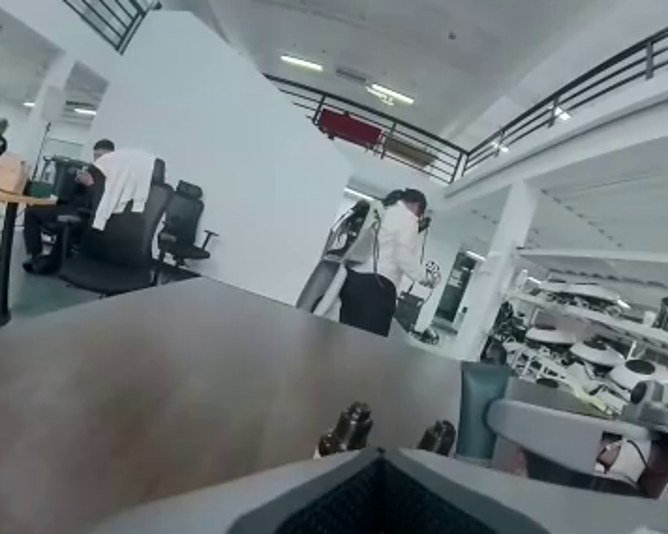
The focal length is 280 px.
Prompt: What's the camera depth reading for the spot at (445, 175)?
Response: It's about 5.39m away.

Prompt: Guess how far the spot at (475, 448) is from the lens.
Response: 0.16m or so.

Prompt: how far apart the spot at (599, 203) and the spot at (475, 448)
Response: 3.74m or so.

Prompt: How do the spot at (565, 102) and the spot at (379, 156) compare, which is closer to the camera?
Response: It looks like the spot at (565, 102) is nearer.

